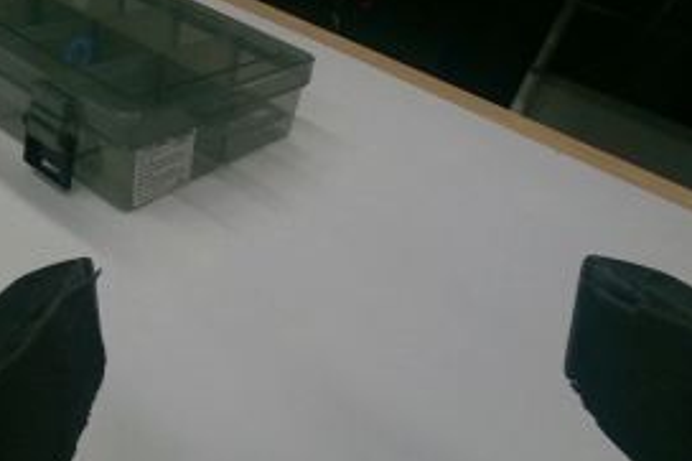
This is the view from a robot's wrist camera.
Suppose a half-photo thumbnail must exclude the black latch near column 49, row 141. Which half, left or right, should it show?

right

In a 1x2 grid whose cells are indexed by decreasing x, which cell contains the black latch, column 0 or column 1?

column 1

